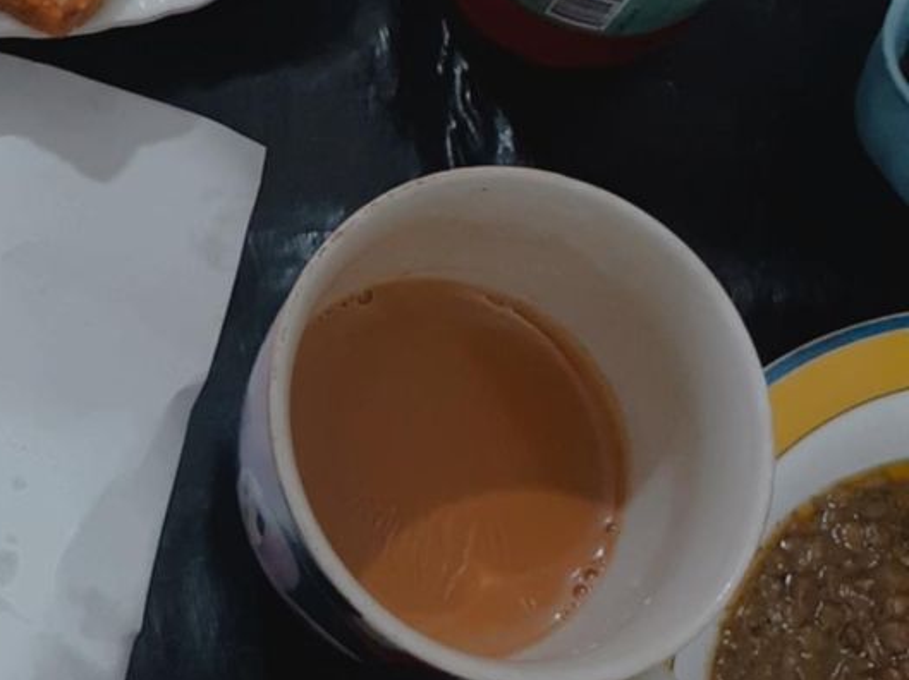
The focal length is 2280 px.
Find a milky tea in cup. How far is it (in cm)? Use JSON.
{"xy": [456, 461], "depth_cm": 44.1}
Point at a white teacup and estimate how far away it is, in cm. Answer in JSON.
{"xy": [669, 462], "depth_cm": 42.7}
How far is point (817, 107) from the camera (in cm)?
52.5
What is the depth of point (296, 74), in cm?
50.7
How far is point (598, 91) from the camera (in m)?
0.516
